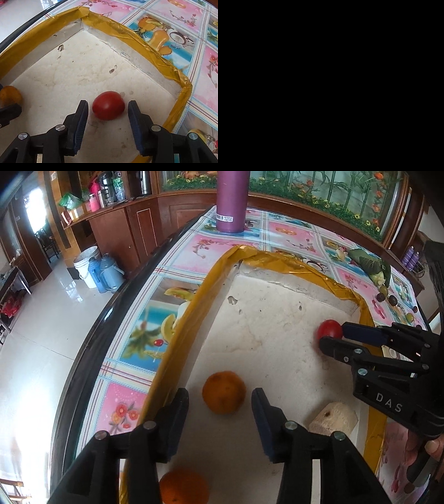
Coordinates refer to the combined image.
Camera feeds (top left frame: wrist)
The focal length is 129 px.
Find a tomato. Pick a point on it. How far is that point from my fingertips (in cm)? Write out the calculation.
Where the fingertips would meet: at (107, 105), depth ~ 12.9 cm
Tomato: at (108, 105), depth ~ 11.5 cm
Ahead = object depth - fingertip depth = 11.5 - 12.9 = -1.4 cm
Right of the fingertips ~ 0.1 cm
Down from the fingertips ~ -0.5 cm
Straight-line distance = sqrt(ahead**2 + right**2 + down**2) = sqrt((-1.4)**2 + 0.1**2 + (-0.5)**2) = 1.5 cm
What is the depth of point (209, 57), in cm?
17.8
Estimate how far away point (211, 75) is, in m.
0.157
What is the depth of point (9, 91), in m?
0.121
